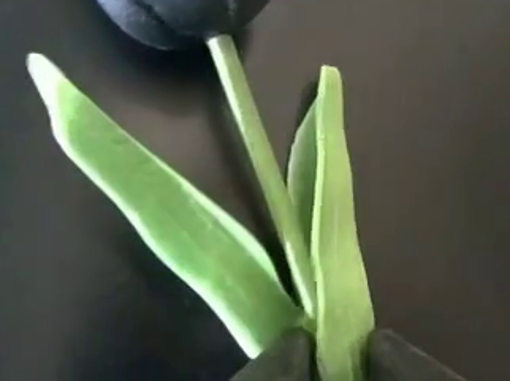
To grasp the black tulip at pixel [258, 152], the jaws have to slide left.
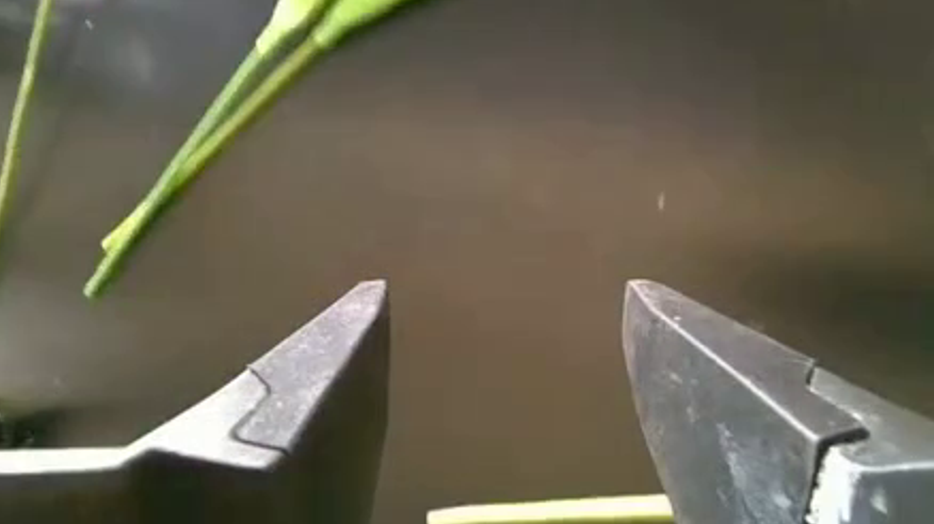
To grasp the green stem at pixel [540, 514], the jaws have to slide right.
